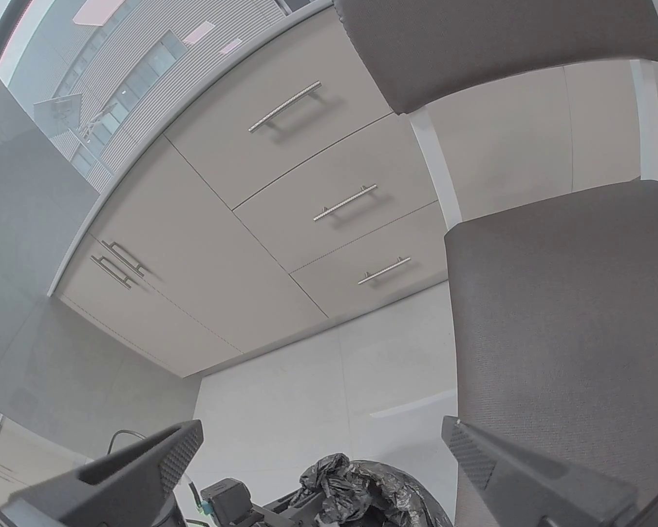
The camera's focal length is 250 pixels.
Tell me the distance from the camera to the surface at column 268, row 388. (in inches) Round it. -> 34 inches
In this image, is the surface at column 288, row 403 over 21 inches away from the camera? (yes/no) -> yes
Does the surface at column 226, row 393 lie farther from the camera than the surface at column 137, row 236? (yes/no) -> yes
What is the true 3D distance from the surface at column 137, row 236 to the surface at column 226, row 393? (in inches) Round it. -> 29 inches
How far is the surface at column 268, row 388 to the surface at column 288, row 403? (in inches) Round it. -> 5 inches
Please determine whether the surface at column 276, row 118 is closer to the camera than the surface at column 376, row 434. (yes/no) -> yes
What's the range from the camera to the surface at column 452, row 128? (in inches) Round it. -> 18 inches
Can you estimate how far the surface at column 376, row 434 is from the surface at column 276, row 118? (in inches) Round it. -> 30 inches
